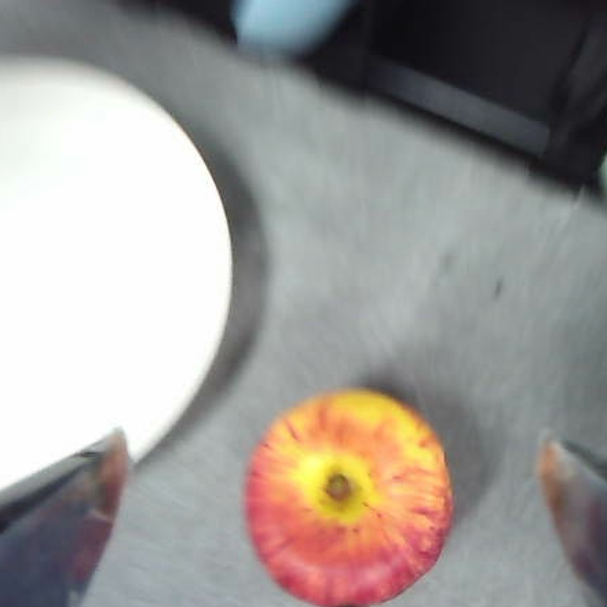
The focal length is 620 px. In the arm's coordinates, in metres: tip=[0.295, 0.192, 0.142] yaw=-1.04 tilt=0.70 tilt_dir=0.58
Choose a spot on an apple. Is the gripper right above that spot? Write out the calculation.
Apple: pixel (348, 496)
Spot straight below the gripper: (342, 476)
Gap right in the image ≈ 0.002 m
Gap up in the image ≈ -0.006 m
Image right, in the arm's axes = (cos(yaw), sin(yaw)) = (cos(-1.04), sin(-1.04)) = (0.506, -0.862)
Image up, in the arm's axes = (-sin(yaw), cos(yaw)) = (0.862, 0.506)
Move = gap right × image right + gap up × image up = 0.002 × (0.506, -0.862) + (-0.006) × (0.862, 0.506) = (-0.004, -0.005) m
New position = tip + move = (0.295, 0.192) + (-0.004, -0.005) = (0.291, 0.187) m
Length of the move = √((-0.004)² + (-0.005)²) = 0.006 m
Lined up (within 0.02 m)? 0.006 < 0.02, so yes
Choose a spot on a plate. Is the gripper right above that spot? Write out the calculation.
Plate: pixel (39, 275)
Spot straight below the gripper: (342, 476)
Gap right in the image ≈ -0.137 m
Gap up in the image ≈ 0.092 m
Image right, in the arm's axes = (cos(yaw), sin(yaw)) = (cos(-1.04), sin(-1.04)) = (0.506, -0.862)
Image up, in the arm's axes = (-sin(yaw), cos(yaw)) = (0.862, 0.506)
Move = gap right × image right + gap up × image up = -0.137 × (0.506, -0.862) + 0.092 × (0.862, 0.506) = (0.010, 0.165) m
New position = tip + move = (0.295, 0.192) + (0.010, 0.165) = (0.305, 0.357) m
Length of the move = √(0.010² + 0.165²) = 0.165 m
Lined up (within 0.02 m)? 0.165 ≥ 0.02, so no
